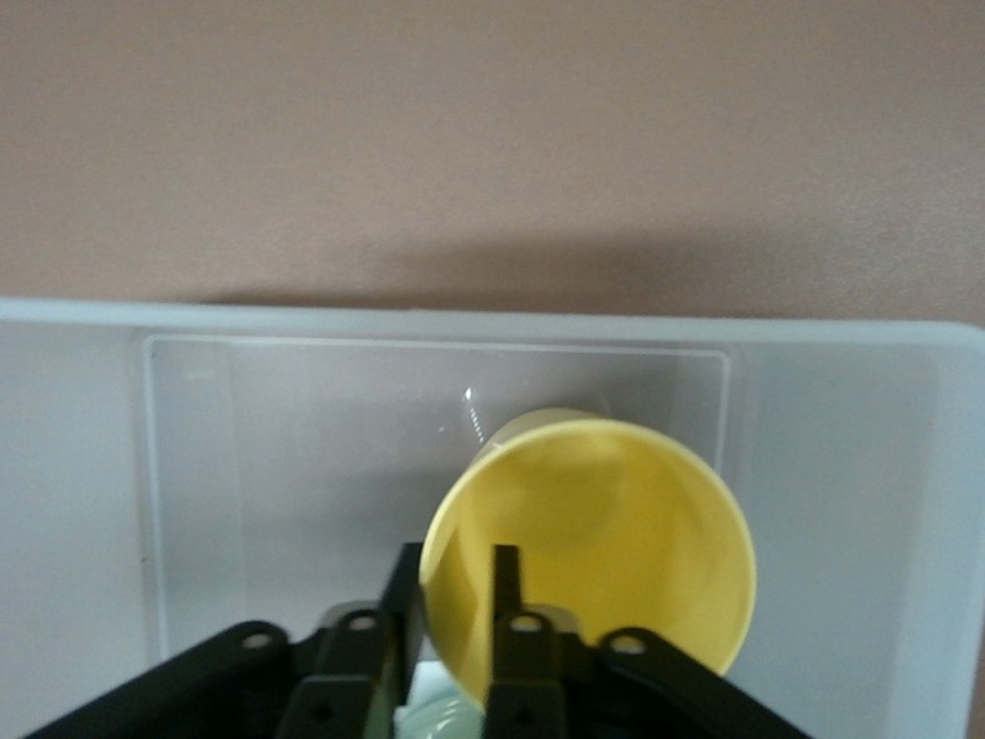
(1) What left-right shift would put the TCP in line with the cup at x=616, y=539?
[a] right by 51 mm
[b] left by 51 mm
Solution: a
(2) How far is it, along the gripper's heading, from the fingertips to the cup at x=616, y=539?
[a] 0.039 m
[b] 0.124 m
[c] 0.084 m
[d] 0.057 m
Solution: a
